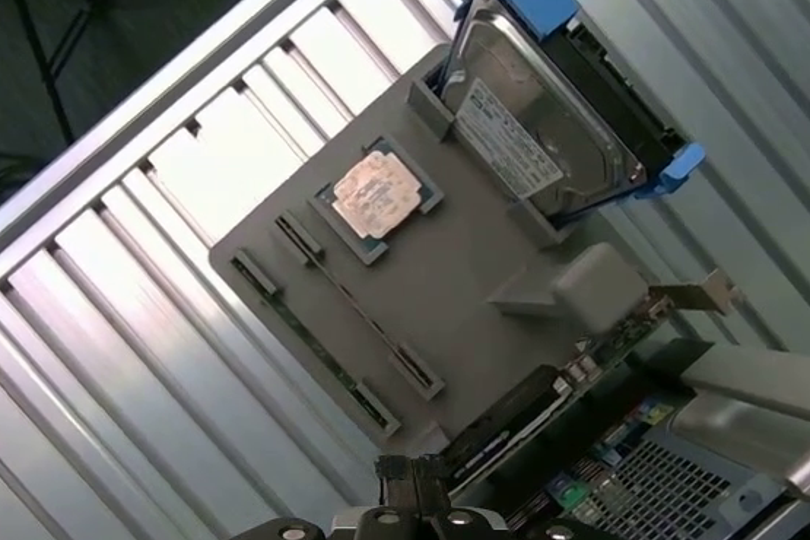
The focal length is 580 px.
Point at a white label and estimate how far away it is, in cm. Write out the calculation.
Location: (489, 127)
Edge pixels: (465, 99), (542, 187)
Span in the image = √((542 − 465)² + (187 − 99)²) = 117 px
Actual span ≈ 6.1 cm
Distance = focal length × actual span / span in the image = 580 × 6.1 / 117 = 30.2 cm
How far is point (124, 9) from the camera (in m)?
1.178
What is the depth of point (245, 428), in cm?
37.4
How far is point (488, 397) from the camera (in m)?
0.364
